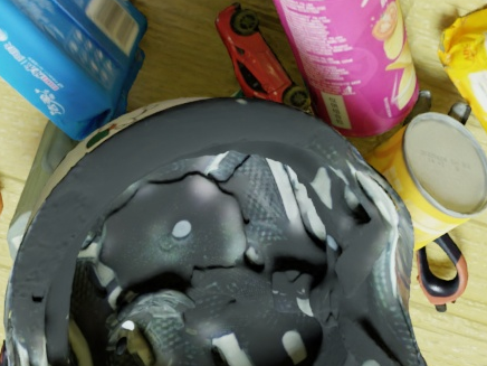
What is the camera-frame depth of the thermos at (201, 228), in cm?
71.7
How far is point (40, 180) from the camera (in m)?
0.638
